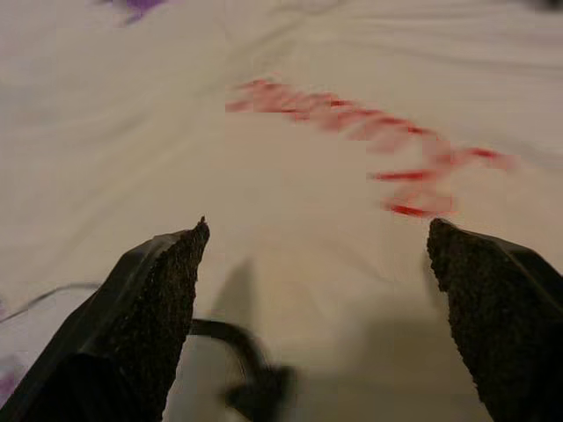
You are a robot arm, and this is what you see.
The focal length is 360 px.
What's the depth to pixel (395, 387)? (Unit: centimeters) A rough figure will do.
10
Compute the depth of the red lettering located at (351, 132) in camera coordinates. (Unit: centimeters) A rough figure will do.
17
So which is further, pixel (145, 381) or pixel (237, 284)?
pixel (237, 284)
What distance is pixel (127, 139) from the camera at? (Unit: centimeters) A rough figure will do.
20
